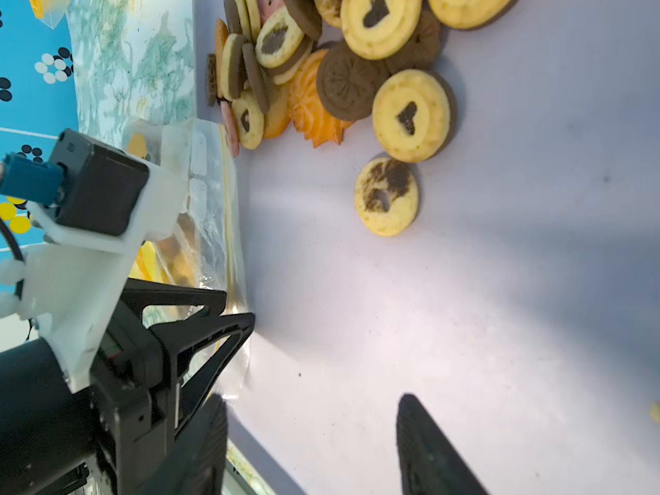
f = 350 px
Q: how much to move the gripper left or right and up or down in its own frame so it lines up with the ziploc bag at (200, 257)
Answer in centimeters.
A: left by 8.1, down by 6.3
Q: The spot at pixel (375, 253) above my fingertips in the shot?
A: yes
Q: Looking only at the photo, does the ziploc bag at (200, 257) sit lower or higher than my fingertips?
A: higher
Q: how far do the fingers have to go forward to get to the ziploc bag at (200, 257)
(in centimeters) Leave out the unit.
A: 17.0
